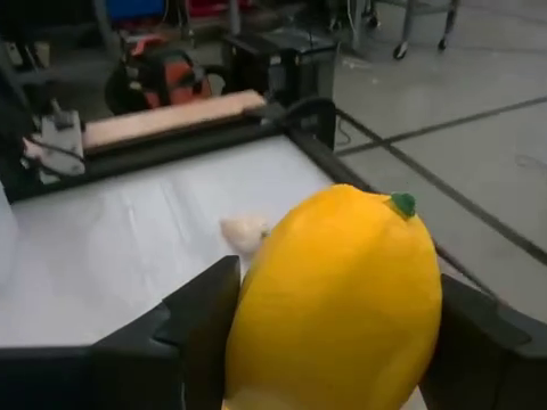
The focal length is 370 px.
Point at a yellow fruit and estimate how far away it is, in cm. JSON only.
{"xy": [337, 322], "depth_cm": 7.2}
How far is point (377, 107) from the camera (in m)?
2.608
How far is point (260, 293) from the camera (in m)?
0.077
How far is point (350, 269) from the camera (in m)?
0.072
